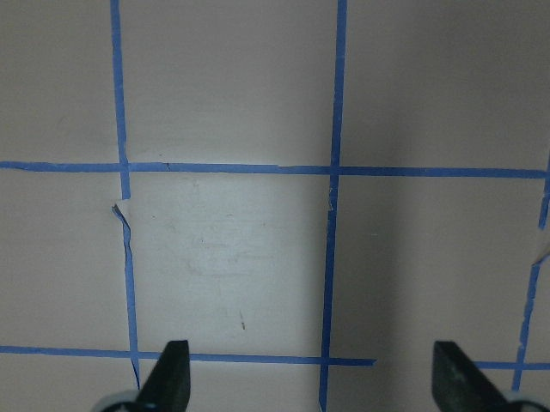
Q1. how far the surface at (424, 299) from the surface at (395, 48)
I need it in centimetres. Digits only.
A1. 29.2

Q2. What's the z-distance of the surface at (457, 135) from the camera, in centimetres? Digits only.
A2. 44.1

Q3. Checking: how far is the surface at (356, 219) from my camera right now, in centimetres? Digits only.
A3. 46.3

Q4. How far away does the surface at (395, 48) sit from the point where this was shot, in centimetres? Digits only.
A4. 42.5

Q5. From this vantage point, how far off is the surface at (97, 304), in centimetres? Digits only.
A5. 49.4

